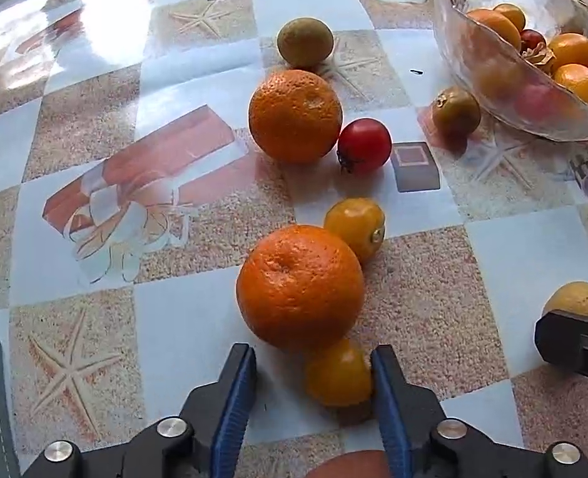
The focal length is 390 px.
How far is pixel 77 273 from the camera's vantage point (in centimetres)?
13.9

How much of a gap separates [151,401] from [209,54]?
169 millimetres

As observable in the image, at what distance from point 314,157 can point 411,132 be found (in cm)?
5.1

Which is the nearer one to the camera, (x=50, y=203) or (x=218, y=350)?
(x=218, y=350)

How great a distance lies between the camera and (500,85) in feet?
0.444

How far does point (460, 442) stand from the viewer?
2.64 inches

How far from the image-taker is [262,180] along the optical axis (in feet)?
0.504

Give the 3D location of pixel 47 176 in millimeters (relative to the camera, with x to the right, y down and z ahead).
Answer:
(-120, -32, 159)

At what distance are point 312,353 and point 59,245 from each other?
116 mm

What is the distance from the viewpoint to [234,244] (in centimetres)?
14.2

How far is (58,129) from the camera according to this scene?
6.80 inches

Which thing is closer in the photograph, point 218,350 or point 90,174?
point 218,350

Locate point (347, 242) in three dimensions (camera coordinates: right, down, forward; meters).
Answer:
(0.017, 0.001, 0.125)

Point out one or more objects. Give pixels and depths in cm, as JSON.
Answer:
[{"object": "brown-green tomato", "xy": [456, 110], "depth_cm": 14.8}, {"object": "greenish fruit", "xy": [305, 40], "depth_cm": 16.4}, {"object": "large orange", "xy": [300, 286], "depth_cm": 10.2}, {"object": "small yellow tomato", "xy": [339, 373], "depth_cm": 10.9}, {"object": "red tomato", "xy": [364, 144], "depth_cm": 14.0}]

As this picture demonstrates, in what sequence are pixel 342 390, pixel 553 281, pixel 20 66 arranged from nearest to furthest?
1. pixel 342 390
2. pixel 553 281
3. pixel 20 66

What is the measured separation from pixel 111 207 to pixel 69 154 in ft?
0.148

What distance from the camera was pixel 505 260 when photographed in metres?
0.137

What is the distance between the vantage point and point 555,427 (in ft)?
0.359
